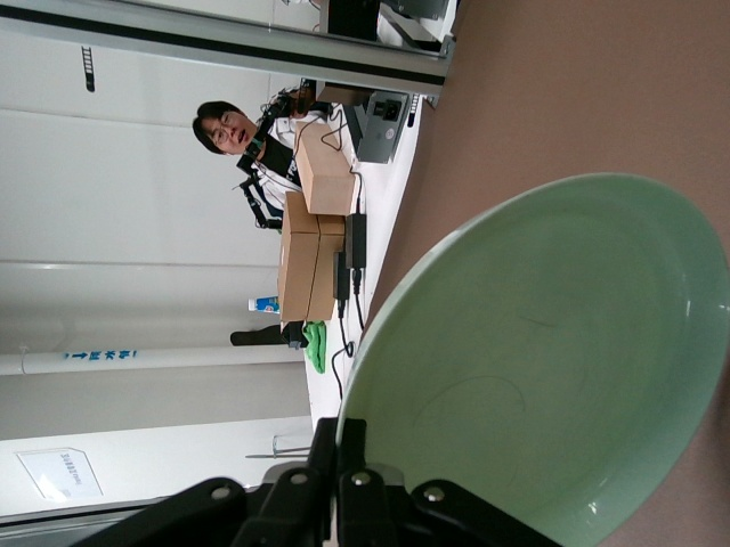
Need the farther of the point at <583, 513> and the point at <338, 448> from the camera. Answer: point at <583, 513>
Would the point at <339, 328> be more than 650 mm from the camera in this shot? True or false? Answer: True.
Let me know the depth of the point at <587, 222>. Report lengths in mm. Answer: 156
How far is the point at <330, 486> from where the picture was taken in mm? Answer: 126
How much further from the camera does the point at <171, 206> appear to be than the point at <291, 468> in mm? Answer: 2188
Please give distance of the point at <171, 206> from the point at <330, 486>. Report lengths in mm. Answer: 2451
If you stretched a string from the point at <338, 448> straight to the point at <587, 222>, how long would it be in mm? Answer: 115
